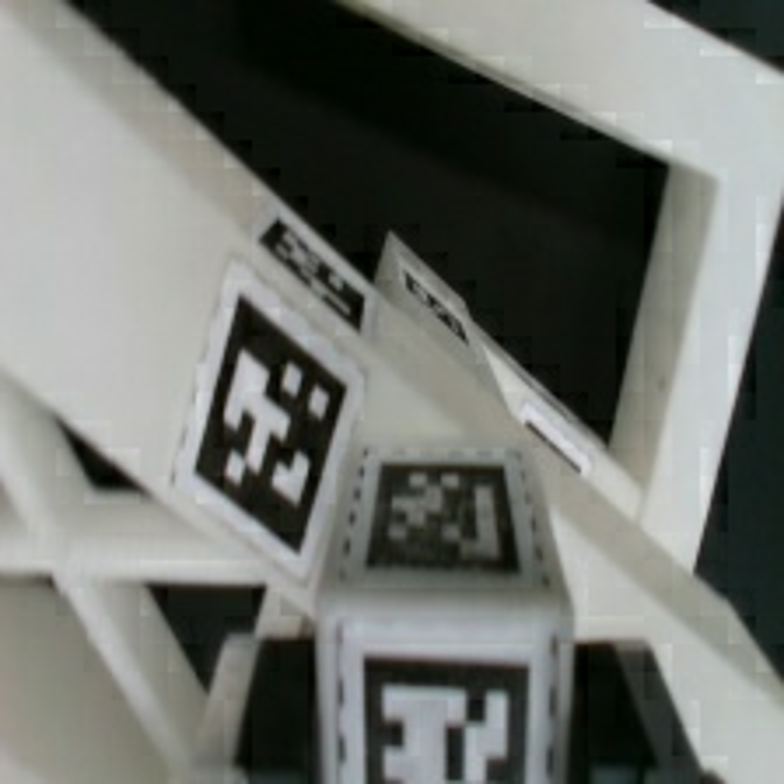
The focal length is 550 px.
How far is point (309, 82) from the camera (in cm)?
17.8
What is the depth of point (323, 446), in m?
0.105
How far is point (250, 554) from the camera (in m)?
0.108
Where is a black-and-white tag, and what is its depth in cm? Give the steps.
Pixel: (274, 411)
Endpoints: (196, 400), (344, 441)
Apparent size = √((344 − 196)² + (441 − 400)²) = 154 px
Real size ≈ 2.8 cm
Distance = focal length × real size ÷ apparent size = 550 × 2.8 ÷ 154 = 10.0 cm
